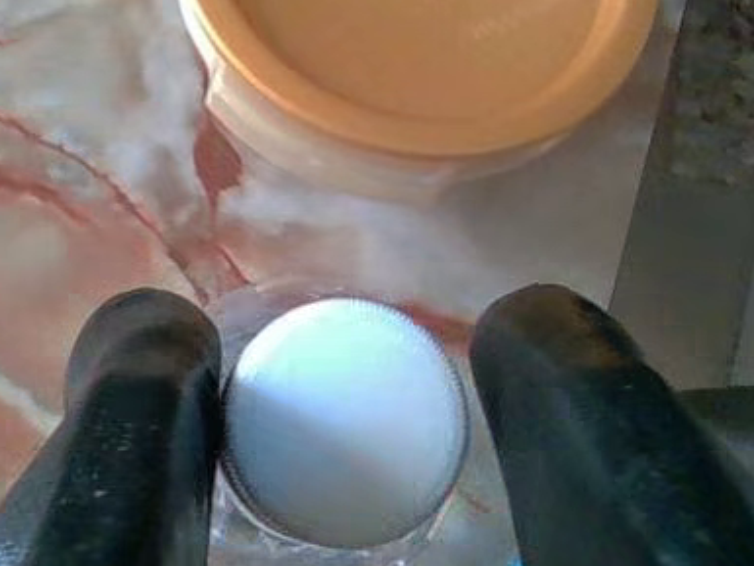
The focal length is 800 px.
> Before the grasp: does the white cap seen at (347, 406) fit within a 4 cm grip aperture? Format: JSON
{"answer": true}
> How far is the white cap seen at (347, 406) from where the picture was taken in centimeters? Format: JSON
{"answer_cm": 8.9}
